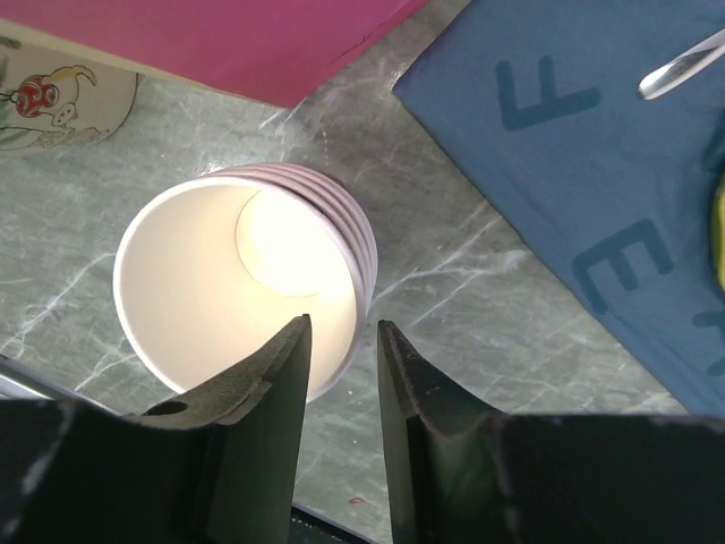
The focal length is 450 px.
the spot at (282, 210) distance from lens (centimetres) ... 22.3
the spot at (171, 325) distance from the lidless stacked beige cups near (244, 289) (centimetres) ... 4.9
closest to lens, the spot at (171, 325) or the lidless stacked beige cups near (244, 289) ... spot at (171, 325)
the spot at (301, 206) vs the spot at (407, 322) nearer ... spot at (301, 206)
the spot at (242, 525) to the spot at (282, 210) straight line (centimetres) ... 16.8
